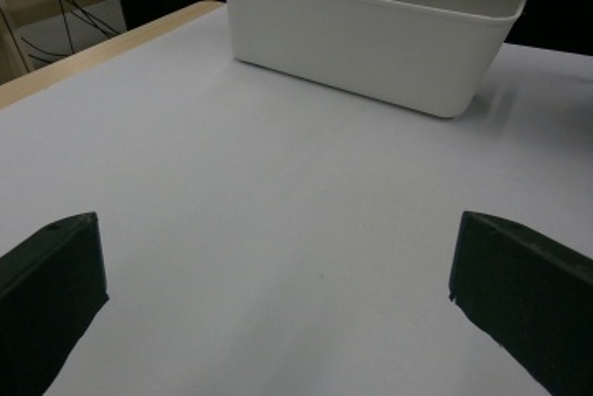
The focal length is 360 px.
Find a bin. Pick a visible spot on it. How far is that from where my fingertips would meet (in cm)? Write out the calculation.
Where the fingertips would meet: pixel (279, 221), depth ≈ 11.4 cm
Bin: pixel (379, 50), depth ≈ 33.0 cm
Forward = object depth - fingertip depth = 33.0 - 11.4 = 21.6 cm
Right of the fingertips ≈ 11.2 cm
Down from the fingertips ≈ -14.5 cm
Total distance = sqrt(forward^2 + right^2 + down^2) = sqrt(21.6^2 + 11.2^2 + (-14.5)^2) = 28.3 cm
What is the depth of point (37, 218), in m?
0.256
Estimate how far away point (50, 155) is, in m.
0.308
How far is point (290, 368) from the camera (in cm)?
18.4
